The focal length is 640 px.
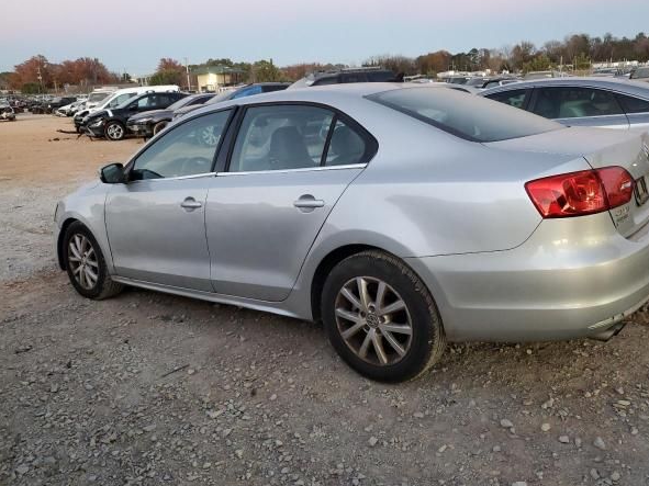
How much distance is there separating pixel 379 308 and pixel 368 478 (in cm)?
88

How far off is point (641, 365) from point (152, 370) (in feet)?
9.18

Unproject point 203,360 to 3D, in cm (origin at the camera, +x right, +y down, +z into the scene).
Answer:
(-75, 73, 397)

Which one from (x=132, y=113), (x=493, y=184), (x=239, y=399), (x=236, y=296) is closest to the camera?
(x=493, y=184)

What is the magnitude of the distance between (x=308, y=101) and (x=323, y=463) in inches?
81.5

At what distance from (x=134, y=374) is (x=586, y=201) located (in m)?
2.71

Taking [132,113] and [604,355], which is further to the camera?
[132,113]

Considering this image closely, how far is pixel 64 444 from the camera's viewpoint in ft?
10.3

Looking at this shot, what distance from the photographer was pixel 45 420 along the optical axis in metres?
3.39

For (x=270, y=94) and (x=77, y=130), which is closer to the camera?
(x=270, y=94)

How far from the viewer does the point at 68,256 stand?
5349mm

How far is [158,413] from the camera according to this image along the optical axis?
3395mm

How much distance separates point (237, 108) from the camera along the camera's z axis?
4171mm

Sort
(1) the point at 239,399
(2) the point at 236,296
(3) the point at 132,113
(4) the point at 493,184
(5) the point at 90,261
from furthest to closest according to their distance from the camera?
(3) the point at 132,113 → (5) the point at 90,261 → (2) the point at 236,296 → (1) the point at 239,399 → (4) the point at 493,184

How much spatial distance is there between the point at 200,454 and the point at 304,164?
168 cm

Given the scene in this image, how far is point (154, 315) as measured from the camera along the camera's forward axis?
4810mm

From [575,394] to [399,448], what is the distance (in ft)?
3.20

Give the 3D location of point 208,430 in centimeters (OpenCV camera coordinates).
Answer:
(-58, 94, 319)

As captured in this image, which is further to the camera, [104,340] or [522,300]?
[104,340]

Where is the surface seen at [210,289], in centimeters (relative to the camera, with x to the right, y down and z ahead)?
(-75, 30, 421)

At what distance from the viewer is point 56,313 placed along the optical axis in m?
4.99

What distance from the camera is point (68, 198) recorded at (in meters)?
5.31

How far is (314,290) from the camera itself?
364 cm
